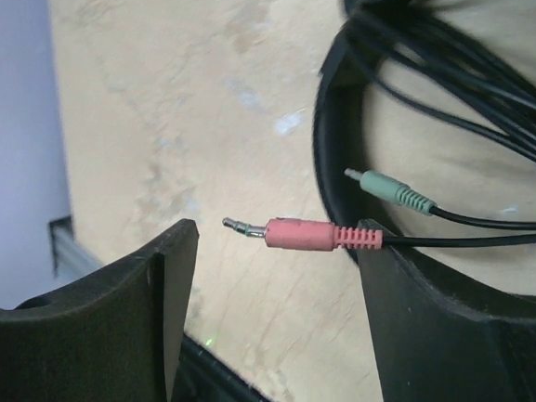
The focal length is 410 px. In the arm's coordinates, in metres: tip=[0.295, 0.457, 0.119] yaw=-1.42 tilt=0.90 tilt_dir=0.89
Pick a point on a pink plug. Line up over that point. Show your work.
Pink plug: pixel (291, 234)
Spot straight below the gripper: (396, 173)
Gap right in the picture ≈ 0.017 m, after correcting for the viewing angle (in raw pixels, the point is left of the landing spot)
Gap up in the picture ≈ 0.006 m, after correcting for the viewing angle (in raw pixels, the point is below the landing spot)
Picture right, in the arm's axes = (cos(yaw), sin(yaw)) = (cos(-1.42), sin(-1.42)) = (0.150, -0.989)
Picture up, in the arm's axes = (-sin(yaw), cos(yaw)) = (0.989, 0.150)
Move = gap right · picture right + gap up · picture up = 0.017 · (0.150, -0.989) + 0.006 · (0.989, 0.150) = (0.008, -0.016) m
New position = tip + move = (0.295, 0.457) + (0.008, -0.016) = (0.303, 0.441) m
Length of the move = √(0.008² + (-0.016)²) = 0.018 m
Lined up before the move (within 0.02 m)? 0.018 < 0.02, so yes
